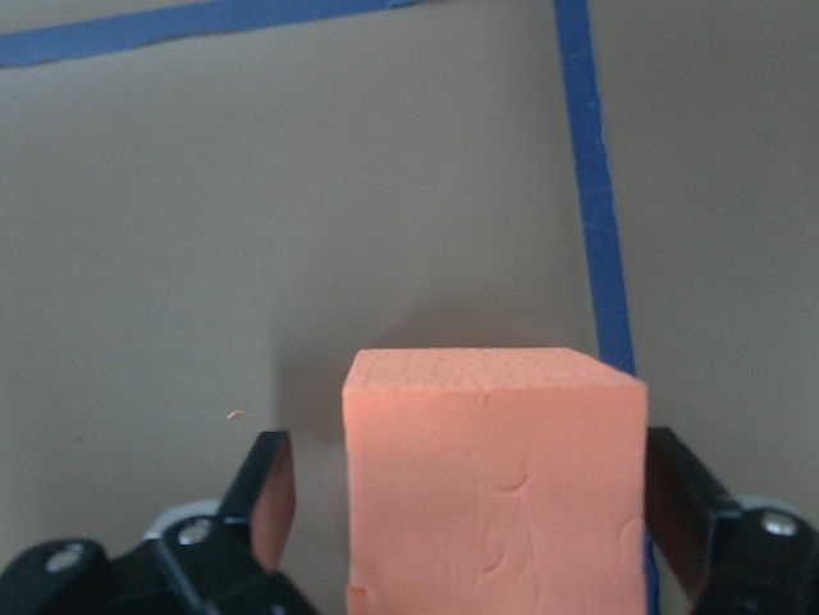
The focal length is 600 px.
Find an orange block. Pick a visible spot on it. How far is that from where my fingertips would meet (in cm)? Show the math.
Where the fingertips would meet: at (462, 450), depth ≈ 15.9 cm
Orange block: at (495, 458), depth ≈ 11.0 cm
Ahead = object depth − fingertip depth = 11.0 − 15.9 = -4.9 cm
Right of the fingertips ≈ 0.2 cm
Down from the fingertips ≈ -1.1 cm
Distance = √(ahead² + right² + down²) = √((-4.9)² + 0.2² + (-1.1)²) = 5.0 cm
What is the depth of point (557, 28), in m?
0.168
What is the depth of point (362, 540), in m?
0.111
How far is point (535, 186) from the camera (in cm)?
17.0
